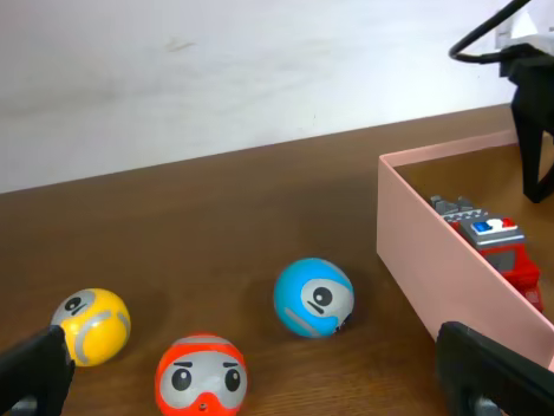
Operator: How far away does the surface at (525, 340) sit from the point where this was shot, in inches? Use a full sentence.
Robot: Relative to the camera, the surface at (525, 340) sits at a depth of 7.1 inches.
Operator: Estimate the real-world distance between the surface at (525, 340) and the surface at (119, 275). Measure in inches. Use a full sentence.
Robot: The surface at (525, 340) and the surface at (119, 275) sit about 13.6 inches from each other.
Operator: From the camera's point of view, which is nearer: the surface at (119, 275) or the surface at (292, 147)? Use a full sentence.
Robot: In the comparison between the surface at (119, 275) and the surface at (292, 147), the closer to the camera is the surface at (119, 275).
Operator: How much larger is the depth of the surface at (422, 136) than that of the surface at (405, 355), in inches? Use a full sentence.
Robot: The front-to-back separation from the surface at (405, 355) back to the surface at (422, 136) is 11.7 inches.
Operator: Camera distance of the surface at (313, 251), in inches? Use a full sentence.
Robot: The z-distance from the camera to the surface at (313, 251) is 15.3 inches.
Operator: How far away from the viewer does the surface at (49, 292) sit, in inches? Use a full sentence.
Robot: Measured from the camera, the surface at (49, 292) is 14.9 inches away.
